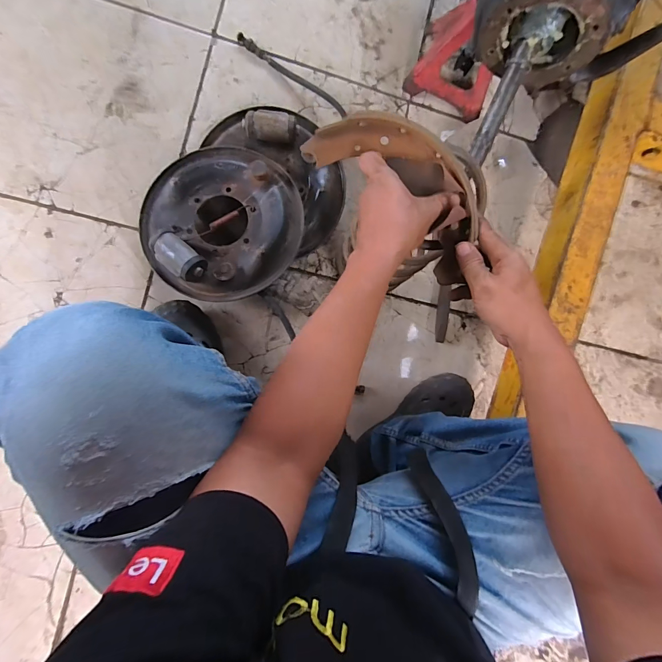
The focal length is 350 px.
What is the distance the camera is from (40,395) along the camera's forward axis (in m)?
0.19

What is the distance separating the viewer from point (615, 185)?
0.61 meters

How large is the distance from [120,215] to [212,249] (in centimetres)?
20.8

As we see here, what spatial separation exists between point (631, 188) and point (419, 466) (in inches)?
34.75

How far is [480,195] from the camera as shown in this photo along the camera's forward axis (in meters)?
0.44

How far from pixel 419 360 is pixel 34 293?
720mm

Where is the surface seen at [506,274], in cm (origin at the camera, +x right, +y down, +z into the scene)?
(17.4, -5.6, 35.0)

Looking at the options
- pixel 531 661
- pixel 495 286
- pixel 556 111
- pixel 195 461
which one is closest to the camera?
pixel 195 461

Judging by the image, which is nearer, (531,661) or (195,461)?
(195,461)

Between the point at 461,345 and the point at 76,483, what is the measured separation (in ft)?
2.23

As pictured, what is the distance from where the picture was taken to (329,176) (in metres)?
0.65

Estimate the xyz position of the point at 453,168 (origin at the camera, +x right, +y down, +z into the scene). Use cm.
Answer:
(13.2, -17.5, 38.1)

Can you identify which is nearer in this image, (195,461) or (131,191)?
(195,461)

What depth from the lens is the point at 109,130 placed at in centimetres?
64.9

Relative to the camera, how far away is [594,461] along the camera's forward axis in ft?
0.95

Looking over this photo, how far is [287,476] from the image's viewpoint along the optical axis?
269 mm

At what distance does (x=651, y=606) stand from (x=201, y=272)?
0.61 m

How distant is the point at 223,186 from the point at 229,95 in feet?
0.69

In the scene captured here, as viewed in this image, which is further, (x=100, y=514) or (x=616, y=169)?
(x=616, y=169)

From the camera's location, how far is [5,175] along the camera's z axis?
62.9 cm

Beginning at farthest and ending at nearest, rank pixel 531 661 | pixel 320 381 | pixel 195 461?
pixel 531 661, pixel 320 381, pixel 195 461

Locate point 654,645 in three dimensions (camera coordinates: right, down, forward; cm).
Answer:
(20.9, 20.3, 22.9)

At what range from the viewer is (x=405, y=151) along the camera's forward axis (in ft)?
1.30
